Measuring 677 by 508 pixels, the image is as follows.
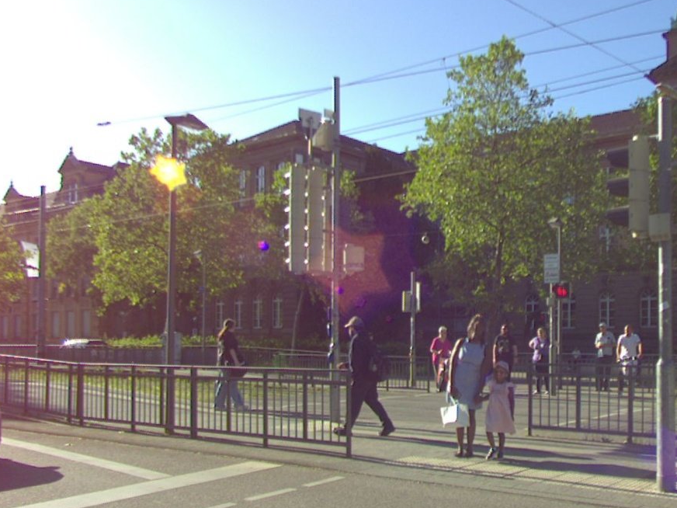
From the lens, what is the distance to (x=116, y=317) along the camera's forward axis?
76.5 m

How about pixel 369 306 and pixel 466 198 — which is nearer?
pixel 466 198

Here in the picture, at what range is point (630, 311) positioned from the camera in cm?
5343

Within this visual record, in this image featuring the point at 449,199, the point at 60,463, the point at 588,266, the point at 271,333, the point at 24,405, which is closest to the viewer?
the point at 60,463

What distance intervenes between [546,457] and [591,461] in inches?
23.5

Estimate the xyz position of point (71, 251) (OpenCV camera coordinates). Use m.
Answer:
(-21.73, -0.08, 66.49)

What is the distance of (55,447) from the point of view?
35.9ft

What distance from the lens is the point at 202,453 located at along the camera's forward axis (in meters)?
9.77

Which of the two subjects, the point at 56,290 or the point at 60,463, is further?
the point at 56,290

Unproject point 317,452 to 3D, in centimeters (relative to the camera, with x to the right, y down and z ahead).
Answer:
(-25, 236, 940)

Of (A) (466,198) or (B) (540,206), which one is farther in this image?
(B) (540,206)

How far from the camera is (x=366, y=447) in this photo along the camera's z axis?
32.4ft

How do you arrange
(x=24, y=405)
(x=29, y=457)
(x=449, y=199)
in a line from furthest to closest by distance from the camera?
(x=449, y=199), (x=24, y=405), (x=29, y=457)

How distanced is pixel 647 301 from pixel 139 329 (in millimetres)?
47858

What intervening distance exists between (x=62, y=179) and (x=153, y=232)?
35014mm

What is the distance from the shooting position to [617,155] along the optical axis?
6.92 metres

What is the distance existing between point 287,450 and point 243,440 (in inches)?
59.5

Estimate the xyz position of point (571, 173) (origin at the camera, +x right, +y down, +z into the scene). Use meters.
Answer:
(9.72, -3.26, 31.83)

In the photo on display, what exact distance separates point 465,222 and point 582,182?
18.1ft

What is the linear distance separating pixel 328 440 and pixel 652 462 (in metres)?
4.44

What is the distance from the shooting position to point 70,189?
8006cm

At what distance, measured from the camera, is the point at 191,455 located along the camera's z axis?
959 cm

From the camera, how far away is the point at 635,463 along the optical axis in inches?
316
